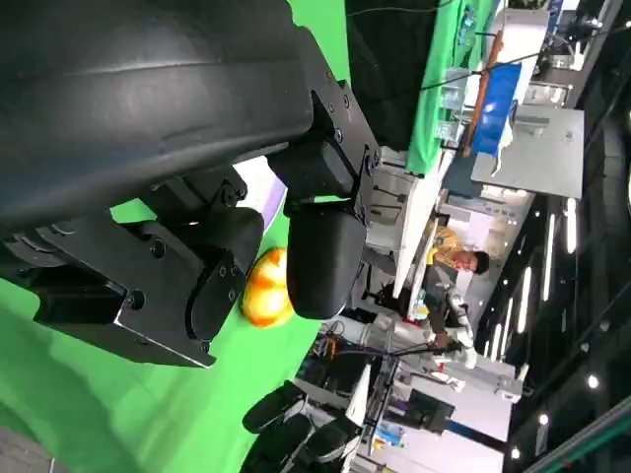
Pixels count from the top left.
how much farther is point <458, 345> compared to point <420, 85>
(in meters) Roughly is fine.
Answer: 1.6 metres
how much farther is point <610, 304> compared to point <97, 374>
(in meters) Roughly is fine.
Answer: 3.7 metres
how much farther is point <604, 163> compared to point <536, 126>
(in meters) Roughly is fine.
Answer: 3.4 metres
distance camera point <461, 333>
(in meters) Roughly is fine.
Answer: 2.6 metres
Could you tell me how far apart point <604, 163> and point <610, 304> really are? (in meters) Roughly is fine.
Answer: 1.9 metres
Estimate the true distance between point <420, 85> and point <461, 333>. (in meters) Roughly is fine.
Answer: 2.1 metres
